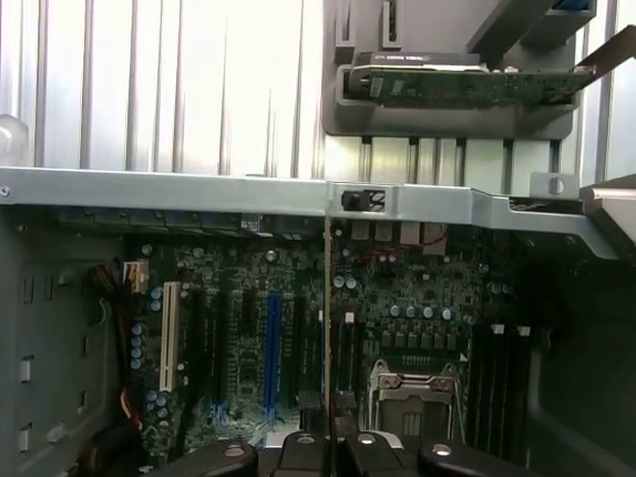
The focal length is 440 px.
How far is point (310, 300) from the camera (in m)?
0.35
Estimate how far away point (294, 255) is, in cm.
35.2
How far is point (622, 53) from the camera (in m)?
0.25
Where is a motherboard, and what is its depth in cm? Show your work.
Location: (233, 310)
Endpoints: (131, 351), (475, 323)
Size in the image = sqrt((475 - 131)**2 + (351 - 323)**2) = 345 px
Actual size ~ 27.5 cm
Distance = focal length * actual size / size in the image = 440 * 27.5 / 345 = 35.1 cm
